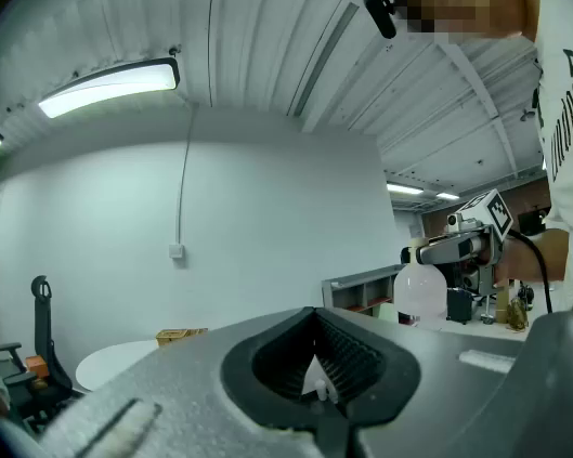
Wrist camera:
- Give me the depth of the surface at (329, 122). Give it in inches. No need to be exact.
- 63 inches
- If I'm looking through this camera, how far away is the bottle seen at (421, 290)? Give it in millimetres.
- 171 millimetres
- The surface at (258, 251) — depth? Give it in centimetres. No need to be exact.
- 119 centimetres
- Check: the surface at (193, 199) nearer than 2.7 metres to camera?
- yep
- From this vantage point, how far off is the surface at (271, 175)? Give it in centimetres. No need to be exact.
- 131 centimetres
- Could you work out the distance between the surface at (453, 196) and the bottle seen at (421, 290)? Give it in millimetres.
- 5224 millimetres
